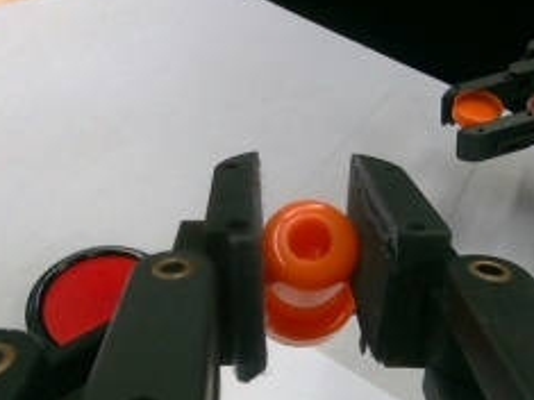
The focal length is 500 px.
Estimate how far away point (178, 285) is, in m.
0.071
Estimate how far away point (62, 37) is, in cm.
37.9
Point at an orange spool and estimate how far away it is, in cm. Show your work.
Position in the image: (307, 232)
Endpoints: (311, 201), (311, 344)
Size in the image = 344 − 201 = 143 px
Real size ≈ 3.1 cm
Depth = focal length × real size ÷ size in the image = 500 × 3.1 ÷ 143 = 10.8 cm
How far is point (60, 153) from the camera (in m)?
0.295
